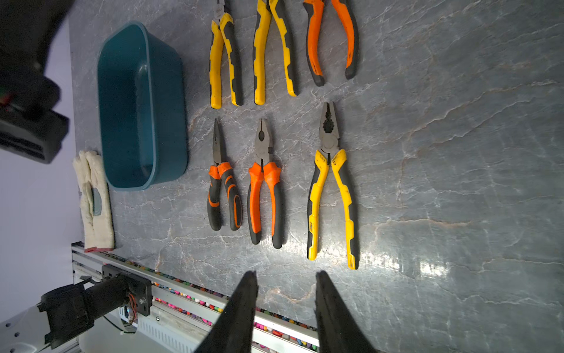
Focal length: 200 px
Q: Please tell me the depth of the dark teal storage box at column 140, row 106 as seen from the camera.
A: Estimated at 0.396 metres.
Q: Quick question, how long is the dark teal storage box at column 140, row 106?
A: It's about 0.236 metres long.
